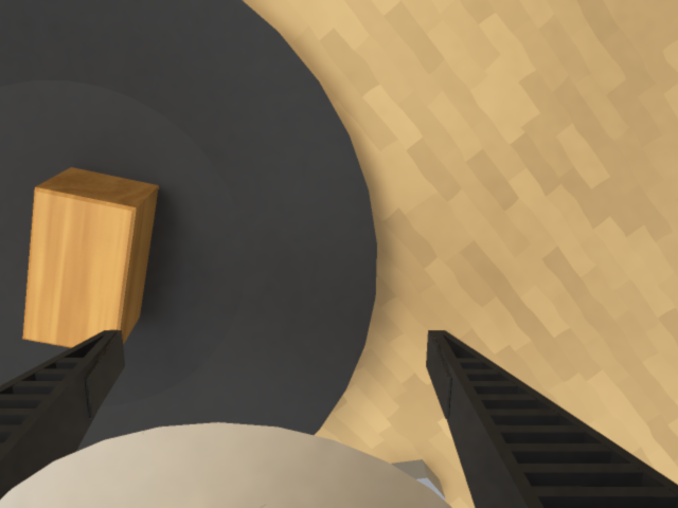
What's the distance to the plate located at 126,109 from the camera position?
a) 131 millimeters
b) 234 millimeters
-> b
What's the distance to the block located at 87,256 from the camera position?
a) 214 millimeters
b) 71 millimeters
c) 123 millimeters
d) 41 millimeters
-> a
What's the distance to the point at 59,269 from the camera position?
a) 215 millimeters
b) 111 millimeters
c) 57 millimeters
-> a
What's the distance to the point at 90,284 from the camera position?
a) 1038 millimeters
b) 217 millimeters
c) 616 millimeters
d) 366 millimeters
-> b
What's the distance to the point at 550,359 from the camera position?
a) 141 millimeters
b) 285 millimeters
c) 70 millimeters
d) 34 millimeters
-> b
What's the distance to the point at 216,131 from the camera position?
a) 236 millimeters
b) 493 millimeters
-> a
